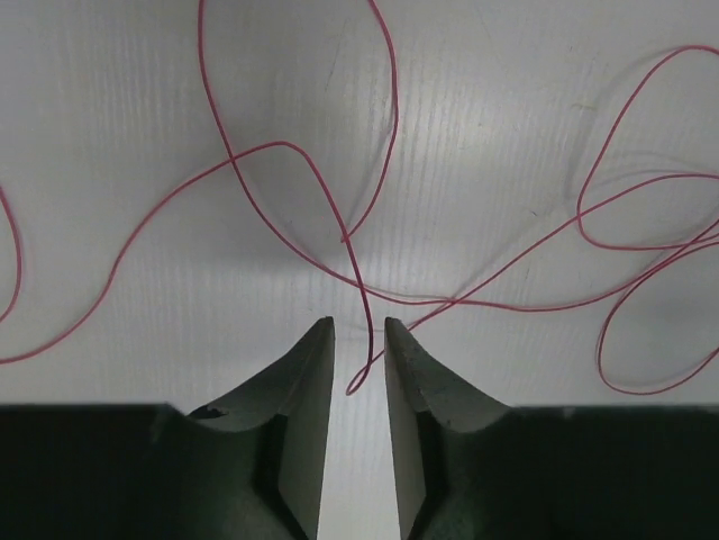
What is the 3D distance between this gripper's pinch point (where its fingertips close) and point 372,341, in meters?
0.04

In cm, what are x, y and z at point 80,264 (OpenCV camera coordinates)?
(-10.6, -0.5, 16.4)

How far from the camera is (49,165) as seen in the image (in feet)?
0.49

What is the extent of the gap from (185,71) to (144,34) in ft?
0.05

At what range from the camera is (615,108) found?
0.543 ft

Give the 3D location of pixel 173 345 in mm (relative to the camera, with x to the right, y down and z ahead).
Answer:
(-78, 29, 182)

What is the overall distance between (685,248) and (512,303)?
82mm

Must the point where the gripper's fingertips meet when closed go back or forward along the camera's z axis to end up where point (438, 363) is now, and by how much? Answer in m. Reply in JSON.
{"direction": "back", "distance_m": 0.048}

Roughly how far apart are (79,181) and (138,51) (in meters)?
0.05

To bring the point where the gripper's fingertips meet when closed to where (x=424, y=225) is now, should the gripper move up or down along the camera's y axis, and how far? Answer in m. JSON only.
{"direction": "up", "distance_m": 0.037}

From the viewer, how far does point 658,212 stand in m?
0.18

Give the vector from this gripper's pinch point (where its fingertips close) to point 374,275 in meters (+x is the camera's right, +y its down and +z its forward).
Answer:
(0.007, -0.018, 0.031)

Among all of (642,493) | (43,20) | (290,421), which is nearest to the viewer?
(642,493)

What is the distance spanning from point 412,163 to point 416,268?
42 mm

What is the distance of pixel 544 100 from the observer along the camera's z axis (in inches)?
6.34

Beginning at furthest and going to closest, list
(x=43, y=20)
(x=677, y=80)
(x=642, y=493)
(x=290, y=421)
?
(x=677, y=80) → (x=43, y=20) → (x=290, y=421) → (x=642, y=493)

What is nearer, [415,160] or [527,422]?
[527,422]

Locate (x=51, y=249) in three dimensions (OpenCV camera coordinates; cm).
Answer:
(-11.4, -1.0, 16.0)

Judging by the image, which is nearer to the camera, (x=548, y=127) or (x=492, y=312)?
(x=548, y=127)

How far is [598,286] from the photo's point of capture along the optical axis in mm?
197

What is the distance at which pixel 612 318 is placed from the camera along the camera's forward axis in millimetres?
205

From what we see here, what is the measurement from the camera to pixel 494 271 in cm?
18.7

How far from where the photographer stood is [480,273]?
0.19 metres

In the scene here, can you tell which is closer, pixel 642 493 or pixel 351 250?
pixel 642 493

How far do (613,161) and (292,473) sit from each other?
0.567 feet

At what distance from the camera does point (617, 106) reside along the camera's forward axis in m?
0.17

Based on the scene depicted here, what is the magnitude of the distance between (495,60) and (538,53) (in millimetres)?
16
